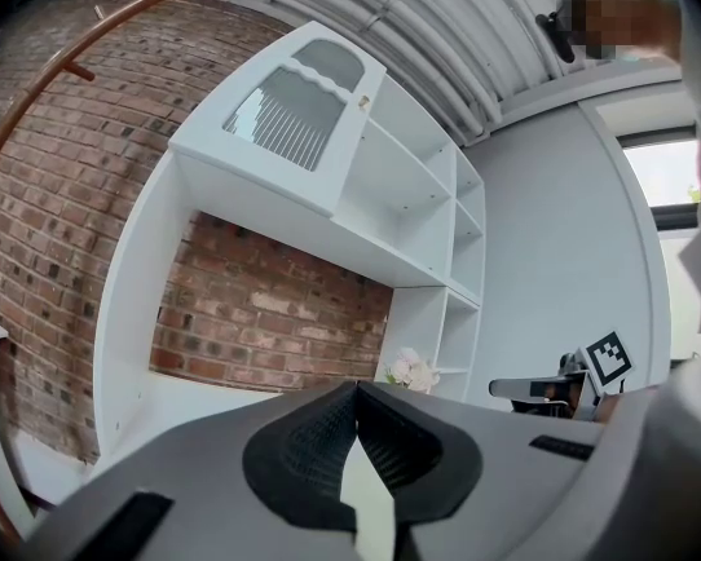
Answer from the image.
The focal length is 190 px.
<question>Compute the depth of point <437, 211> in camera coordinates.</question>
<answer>It's roughly 64.8 centimeters from the lens.</answer>
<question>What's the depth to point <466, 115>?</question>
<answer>Close to 94.6 centimeters.</answer>
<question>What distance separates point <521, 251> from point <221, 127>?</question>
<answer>Just about 131.5 centimeters.</answer>
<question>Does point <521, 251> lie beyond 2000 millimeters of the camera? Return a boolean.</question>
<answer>False</answer>
